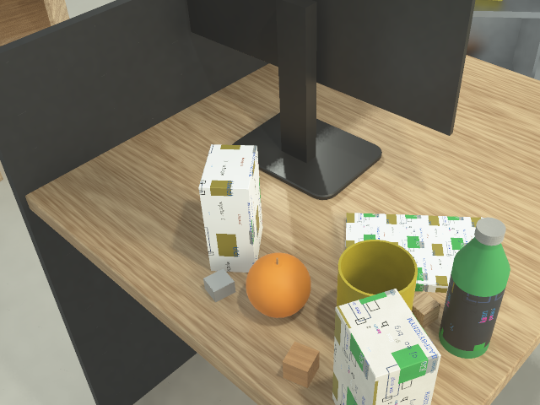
Query: Along the viewing direction, how far away is the block at 425,309, in centimetres? Tell me briefly.
Result: I'd say 81.0 centimetres.
Query: What's the distance from my viewpoint to the bottle at 475,291, in centimetres? Tell me briefly.
Result: Looks like 71.1 centimetres.
Query: I'm trying to figure out how much farther back the spot at 153,351 is than the spot at 231,66. Any idea, in centimetres? Tell me briefly.
Result: About 23.1 centimetres.
Query: what's the real distance the spot at 484,283 to the spot at 231,66
Measure in centimetres. Tell me briefly.
Result: Roughly 74.2 centimetres in a straight line.
Query: Estimate how far from the lens the spot at 26,218 is. Measure in centimetres. Tell me briefly.
Result: The depth is 108.6 centimetres.
Query: Depth of the spot at 484,283 from the viewer, in centimetres? Tell me briefly.
Result: About 70.0 centimetres.
Query: Estimate the real-world distance between the block at 425,309 and the bottle at 475,291. Measure in centimetres. Tell me briefly.
Result: About 11.0 centimetres.
